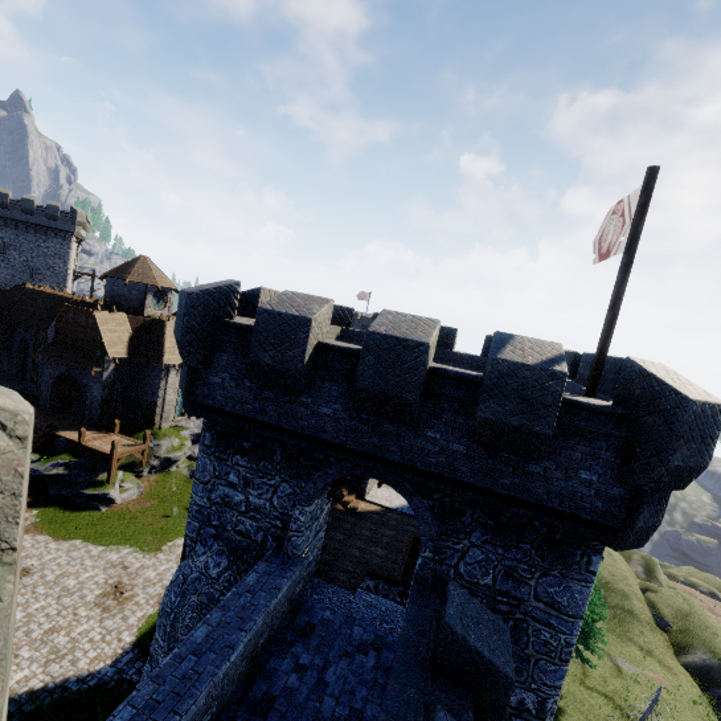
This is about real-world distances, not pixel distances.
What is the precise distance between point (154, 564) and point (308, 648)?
19724mm

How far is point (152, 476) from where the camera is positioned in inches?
1253

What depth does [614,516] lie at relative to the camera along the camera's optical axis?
8271mm

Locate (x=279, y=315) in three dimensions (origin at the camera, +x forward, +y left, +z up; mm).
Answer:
(9254, 1795, 975)

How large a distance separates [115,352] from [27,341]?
1266 centimetres

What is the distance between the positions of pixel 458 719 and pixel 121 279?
1475 inches

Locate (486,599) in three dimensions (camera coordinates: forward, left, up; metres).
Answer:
(9.43, -2.75, -5.30)

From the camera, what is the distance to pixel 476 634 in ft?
23.7

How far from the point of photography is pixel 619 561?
4665cm

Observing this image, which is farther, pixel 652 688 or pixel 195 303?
pixel 652 688

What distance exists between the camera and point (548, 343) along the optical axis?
8.93 m

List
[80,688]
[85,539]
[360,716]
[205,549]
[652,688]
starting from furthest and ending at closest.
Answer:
[652,688], [85,539], [80,688], [205,549], [360,716]

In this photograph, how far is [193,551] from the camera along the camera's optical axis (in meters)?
11.2

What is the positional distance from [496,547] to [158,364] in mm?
31386

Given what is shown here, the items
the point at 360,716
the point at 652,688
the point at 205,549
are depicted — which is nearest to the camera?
the point at 360,716

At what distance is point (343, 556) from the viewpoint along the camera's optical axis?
13710 mm

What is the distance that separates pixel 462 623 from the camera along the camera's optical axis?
23.7 feet

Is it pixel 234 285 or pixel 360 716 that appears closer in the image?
pixel 360 716

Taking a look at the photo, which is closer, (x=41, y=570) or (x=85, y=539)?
(x=41, y=570)

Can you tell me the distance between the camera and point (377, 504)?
1831 cm

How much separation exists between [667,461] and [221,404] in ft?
30.1

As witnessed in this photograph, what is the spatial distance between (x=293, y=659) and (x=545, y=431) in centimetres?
697

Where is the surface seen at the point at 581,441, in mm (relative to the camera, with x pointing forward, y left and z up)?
(8344, -4204, -1561)
